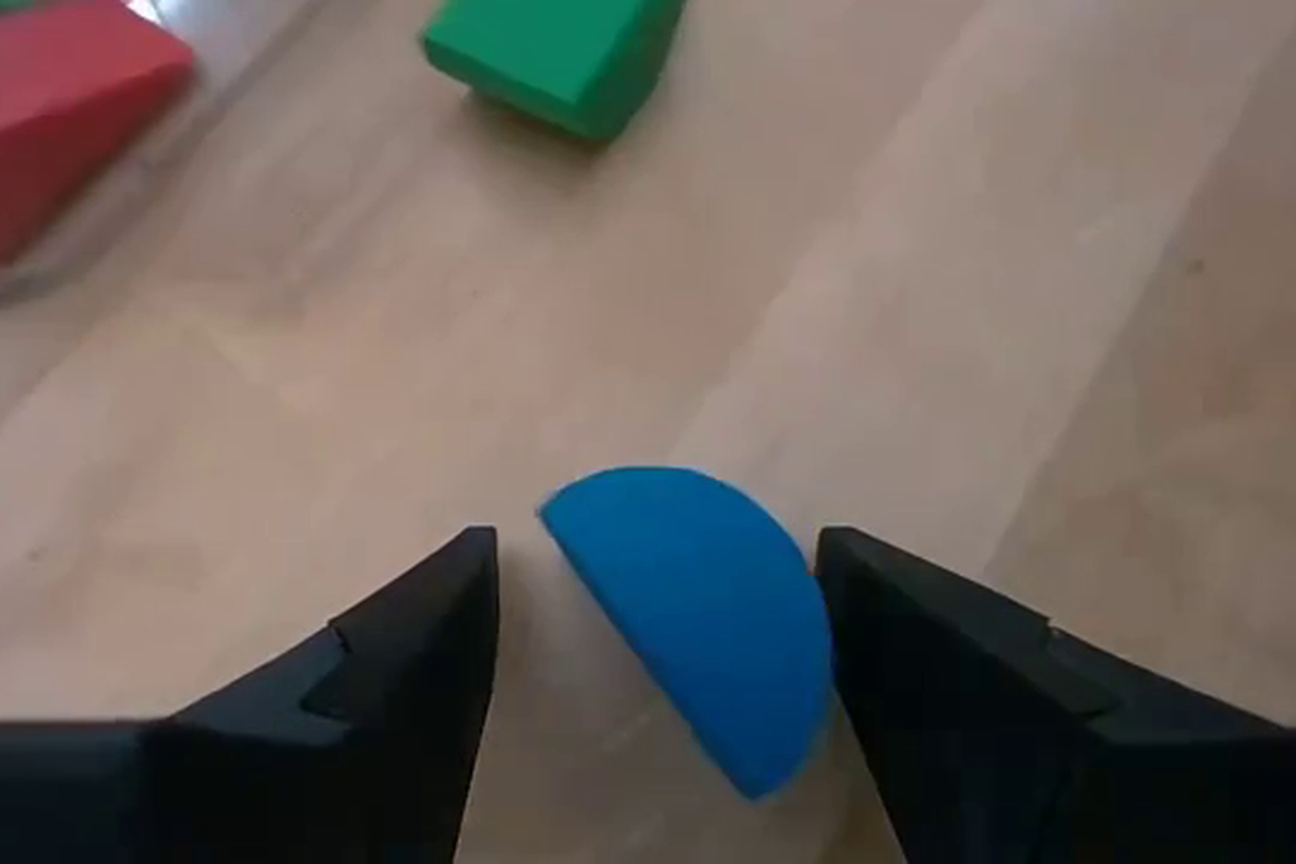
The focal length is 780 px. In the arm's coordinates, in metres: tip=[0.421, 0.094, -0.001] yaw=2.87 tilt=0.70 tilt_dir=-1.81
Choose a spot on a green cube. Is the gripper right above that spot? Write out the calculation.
Green cube: pixel (562, 58)
Going straight down, the gripper lands at: (654, 576)
Error right in the image ≈ -0.012 m
Error up in the image ≈ 0.074 m
Image right, in the arm's axes = (cos(yaw), sin(yaw)) = (cos(2.87), sin(2.87)) = (-0.963, 0.268)
Image up, in the arm's axes = (-sin(yaw), cos(yaw)) = (-0.268, -0.963)
Move = error right · image right + error up · image up = -0.012 · (-0.963, 0.268) + 0.074 · (-0.268, -0.963) = (-0.008, -0.074) m
Goal = tip + move = (0.421, 0.094) + (-0.008, -0.074) = (0.413, 0.020) m
Distance to move = √((-0.008)² + (-0.074)²) = 0.074 m
Lined up (within 0.02 m)? 0.074 ≥ 0.02, so no
